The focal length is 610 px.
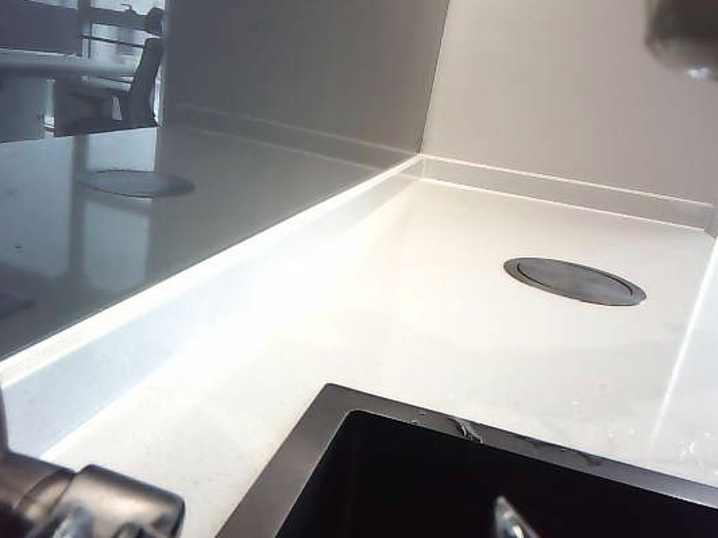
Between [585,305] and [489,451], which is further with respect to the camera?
[585,305]

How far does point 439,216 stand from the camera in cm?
101.6

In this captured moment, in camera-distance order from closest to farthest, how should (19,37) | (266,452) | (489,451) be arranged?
(19,37) < (266,452) < (489,451)

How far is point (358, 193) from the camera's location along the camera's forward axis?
85.7cm

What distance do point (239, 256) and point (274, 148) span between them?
131 millimetres

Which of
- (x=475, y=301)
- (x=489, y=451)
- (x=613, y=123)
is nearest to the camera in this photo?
(x=489, y=451)

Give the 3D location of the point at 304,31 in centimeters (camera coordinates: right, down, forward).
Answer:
(-5.2, -22.8, 59.3)

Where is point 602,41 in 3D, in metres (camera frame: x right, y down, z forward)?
(0.449, -0.421, 1.152)

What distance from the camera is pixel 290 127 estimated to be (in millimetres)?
612

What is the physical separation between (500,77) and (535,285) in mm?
632

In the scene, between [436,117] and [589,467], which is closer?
[589,467]

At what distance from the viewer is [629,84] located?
1.162 metres

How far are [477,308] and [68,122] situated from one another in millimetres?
422

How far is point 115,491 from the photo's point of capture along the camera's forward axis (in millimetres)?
158

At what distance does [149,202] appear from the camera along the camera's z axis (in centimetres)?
40.3

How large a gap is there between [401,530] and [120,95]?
318 mm

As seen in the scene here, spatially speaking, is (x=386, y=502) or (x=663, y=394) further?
(x=663, y=394)

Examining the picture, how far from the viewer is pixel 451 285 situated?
0.683 meters

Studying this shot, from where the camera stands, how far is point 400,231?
887 millimetres

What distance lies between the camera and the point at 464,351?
0.514 meters

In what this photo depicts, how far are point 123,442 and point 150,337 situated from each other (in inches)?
3.26

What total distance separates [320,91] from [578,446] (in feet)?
1.485

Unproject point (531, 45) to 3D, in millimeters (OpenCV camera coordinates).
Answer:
(327, -426, 1184)
